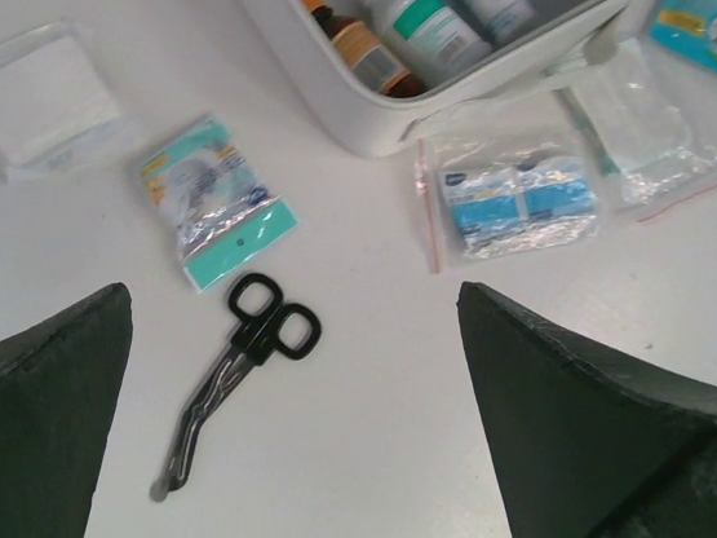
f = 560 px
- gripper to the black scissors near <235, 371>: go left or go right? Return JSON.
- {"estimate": "left"}
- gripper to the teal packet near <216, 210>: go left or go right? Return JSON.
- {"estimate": "left"}
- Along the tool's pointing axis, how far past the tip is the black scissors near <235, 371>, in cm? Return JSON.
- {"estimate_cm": 7.0}
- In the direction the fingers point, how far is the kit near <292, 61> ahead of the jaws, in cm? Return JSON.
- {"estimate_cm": 23.1}
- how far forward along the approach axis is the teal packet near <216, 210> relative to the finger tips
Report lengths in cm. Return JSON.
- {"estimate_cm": 15.1}
